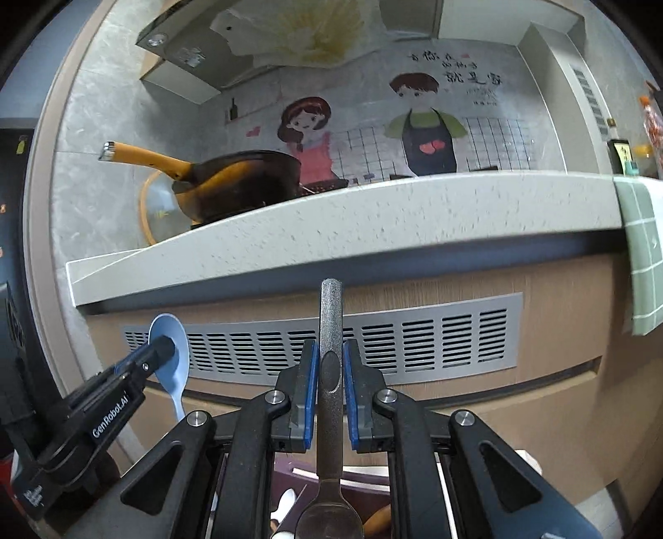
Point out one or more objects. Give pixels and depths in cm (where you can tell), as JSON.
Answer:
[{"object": "metal spoon", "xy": [330, 332]}, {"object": "blue spoon", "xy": [176, 357], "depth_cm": 17.2}, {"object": "green cloth", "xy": [642, 249]}]

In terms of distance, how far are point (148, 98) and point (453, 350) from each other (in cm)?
107.0

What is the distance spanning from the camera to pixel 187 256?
9.43 inches

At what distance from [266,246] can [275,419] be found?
166mm

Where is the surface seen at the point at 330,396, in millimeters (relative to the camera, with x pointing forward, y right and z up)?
(106, 0, -51)

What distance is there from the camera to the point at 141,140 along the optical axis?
555 millimetres

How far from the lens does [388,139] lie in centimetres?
69.7

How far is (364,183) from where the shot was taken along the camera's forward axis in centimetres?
74.6

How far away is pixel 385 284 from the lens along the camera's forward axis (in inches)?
8.80

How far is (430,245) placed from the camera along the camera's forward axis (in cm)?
18.4

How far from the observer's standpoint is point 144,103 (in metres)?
0.526

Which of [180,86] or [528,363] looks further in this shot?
[180,86]

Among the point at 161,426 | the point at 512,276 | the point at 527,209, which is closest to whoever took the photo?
the point at 527,209

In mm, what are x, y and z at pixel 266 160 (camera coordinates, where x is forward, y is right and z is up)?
(440, -122, 231)

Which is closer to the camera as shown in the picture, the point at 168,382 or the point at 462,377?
the point at 168,382

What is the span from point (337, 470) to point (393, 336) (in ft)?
0.507

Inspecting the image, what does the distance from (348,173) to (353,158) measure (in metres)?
0.052

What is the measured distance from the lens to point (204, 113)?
0.809m
